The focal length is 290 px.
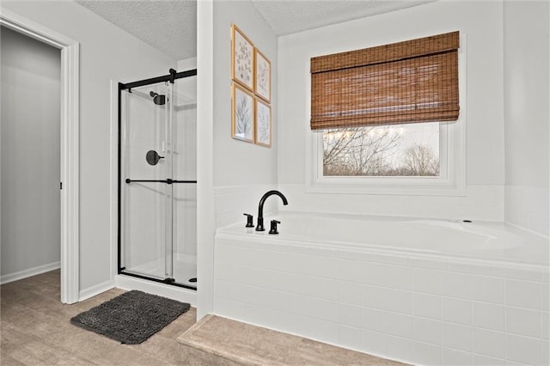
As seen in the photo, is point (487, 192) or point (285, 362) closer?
point (285, 362)

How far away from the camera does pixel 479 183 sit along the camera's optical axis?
223cm

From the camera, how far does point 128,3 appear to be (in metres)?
2.46

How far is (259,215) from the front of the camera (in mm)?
1703

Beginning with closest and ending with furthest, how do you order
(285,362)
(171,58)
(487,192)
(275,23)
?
1. (285,362)
2. (487,192)
3. (275,23)
4. (171,58)

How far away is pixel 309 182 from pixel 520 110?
164 centimetres

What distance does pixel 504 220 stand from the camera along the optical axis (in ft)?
7.12

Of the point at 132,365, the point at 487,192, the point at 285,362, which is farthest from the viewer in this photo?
the point at 487,192

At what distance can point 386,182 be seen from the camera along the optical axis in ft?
8.33

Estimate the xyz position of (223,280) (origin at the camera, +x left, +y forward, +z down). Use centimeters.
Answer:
(29, 159, 54)

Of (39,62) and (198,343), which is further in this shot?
(39,62)

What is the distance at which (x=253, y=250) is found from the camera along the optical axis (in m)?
1.52

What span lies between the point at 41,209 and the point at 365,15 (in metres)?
3.78

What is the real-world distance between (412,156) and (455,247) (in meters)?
0.83

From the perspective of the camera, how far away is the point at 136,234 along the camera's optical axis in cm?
285

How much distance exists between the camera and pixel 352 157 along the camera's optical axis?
270 centimetres

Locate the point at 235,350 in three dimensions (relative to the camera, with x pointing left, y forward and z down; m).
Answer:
(0.18, 1.26, 0.74)

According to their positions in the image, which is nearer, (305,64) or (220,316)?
(220,316)

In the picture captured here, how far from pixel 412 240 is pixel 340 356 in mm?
1241

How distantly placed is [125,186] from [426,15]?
3.09 metres

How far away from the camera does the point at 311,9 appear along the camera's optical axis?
2.46 meters

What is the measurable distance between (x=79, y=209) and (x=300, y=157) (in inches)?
78.5

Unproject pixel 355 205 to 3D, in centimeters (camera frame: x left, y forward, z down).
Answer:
(-73, 261, 21)
